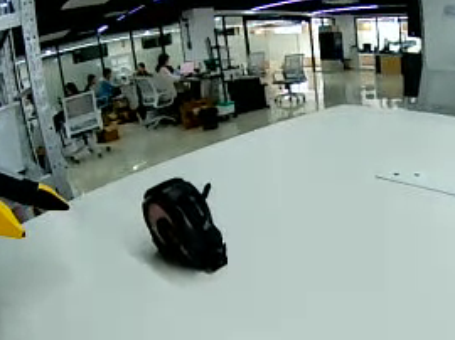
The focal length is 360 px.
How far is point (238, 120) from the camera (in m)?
4.51
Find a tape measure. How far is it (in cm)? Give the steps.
Location: (182, 221)
Edge pixels: (171, 178), (194, 268)
Apparent span = √((194 − 171)² + (268 − 178)²) = 93 px
Physical span ≈ 9.6 cm
Distance from the camera = focal length × physical span ÷ apparent span = 360 × 9.6 ÷ 93 = 37.2 cm
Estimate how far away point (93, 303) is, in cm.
33.0
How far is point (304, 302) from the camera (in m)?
0.30
